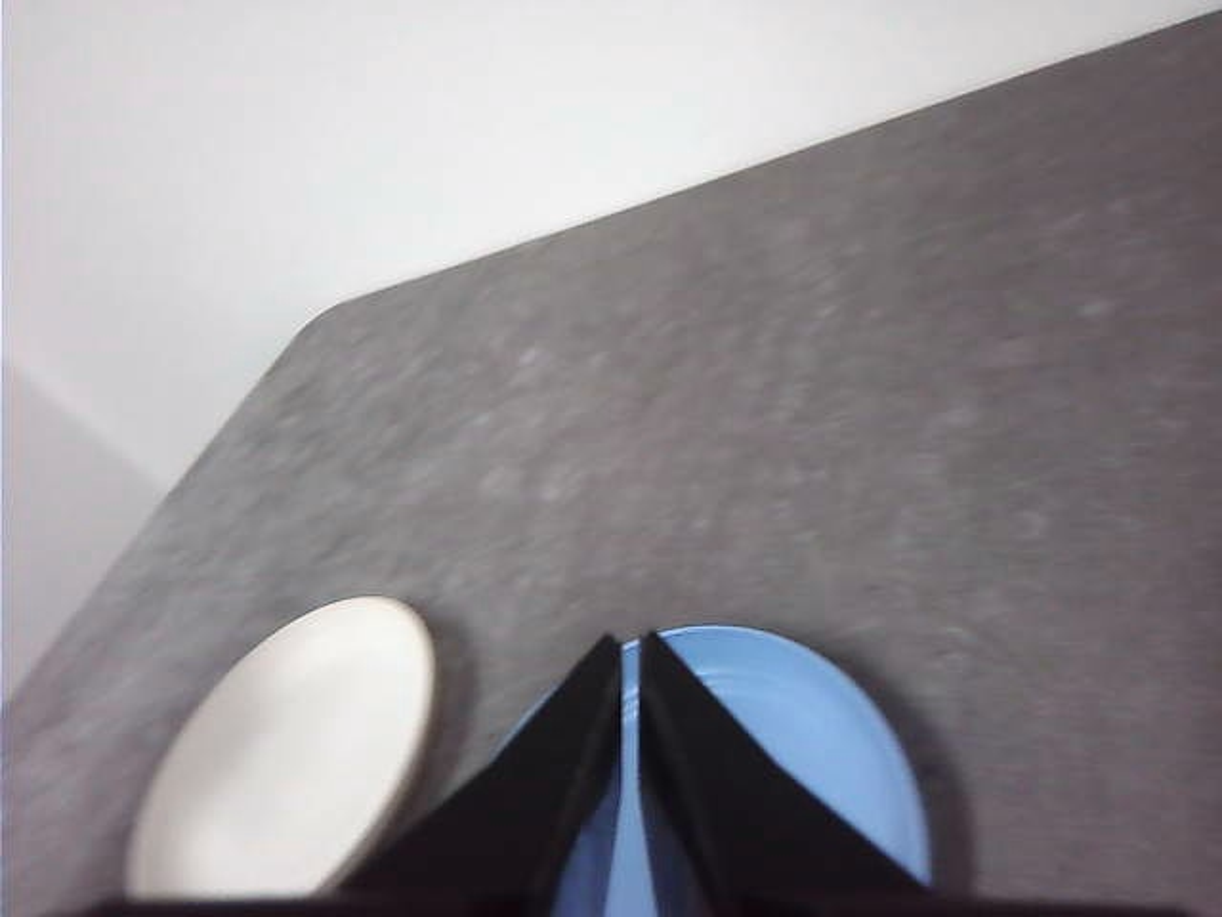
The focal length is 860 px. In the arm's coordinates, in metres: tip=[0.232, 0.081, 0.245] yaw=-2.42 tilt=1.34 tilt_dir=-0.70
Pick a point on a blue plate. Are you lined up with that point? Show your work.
Blue plate: at (841, 747)
Spot straight below the gripper: below the image
Gap right in the image ≈ -0.029 m
Gap up in the image ≈ 0.123 m
Image right, in the arm's axes = (cos(yaw), sin(yaw)) = (cos(-2.42), sin(-2.42)) = (-0.751, -0.661)
Image up, in the arm's axes = (-sin(yaw), cos(yaw)) = (0.661, -0.751)
Move = gap right * image right + gap up * image up = -0.029 * (-0.751, -0.661) + 0.123 * (0.661, -0.751) = (0.103, -0.073) m
New position = tip + move = (0.232, 0.081) + (0.103, -0.073) = (0.335, 0.008) m
Length of the move = sqrt(0.103^2 + (-0.073)^2) = 0.126 m
Lined up (within 0.02 m)? 0.126 >= 0.02, so no
